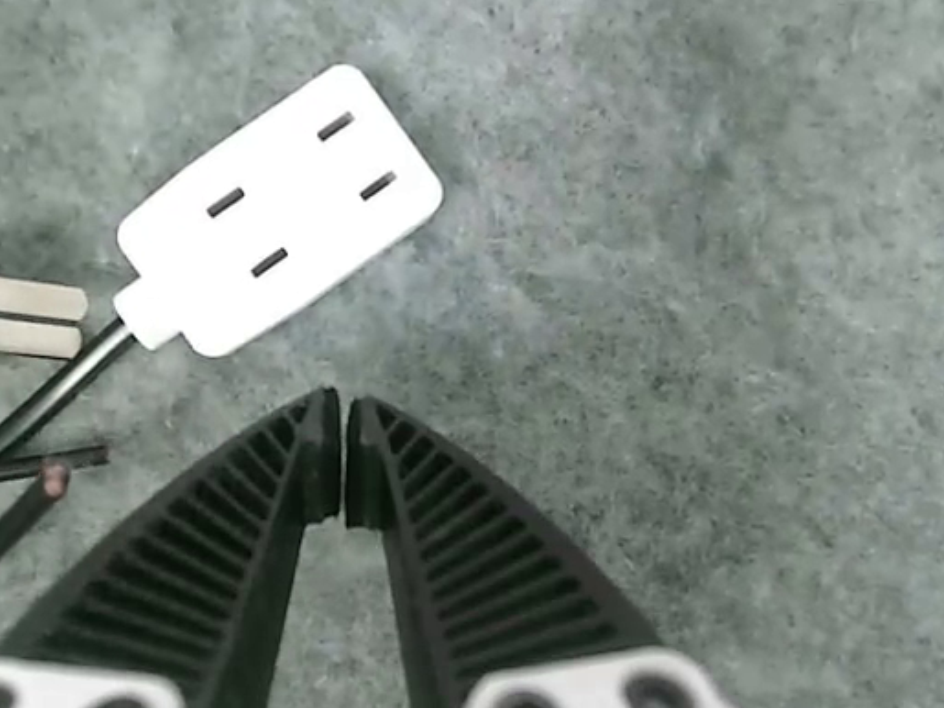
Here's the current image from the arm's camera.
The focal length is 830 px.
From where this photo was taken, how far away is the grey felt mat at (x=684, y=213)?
16.8 cm.
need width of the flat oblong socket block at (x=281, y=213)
Roughly 3.1 cm.
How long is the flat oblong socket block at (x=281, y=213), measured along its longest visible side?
Around 5.8 cm long.
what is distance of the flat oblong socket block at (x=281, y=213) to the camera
I'd estimate 14.0 cm.
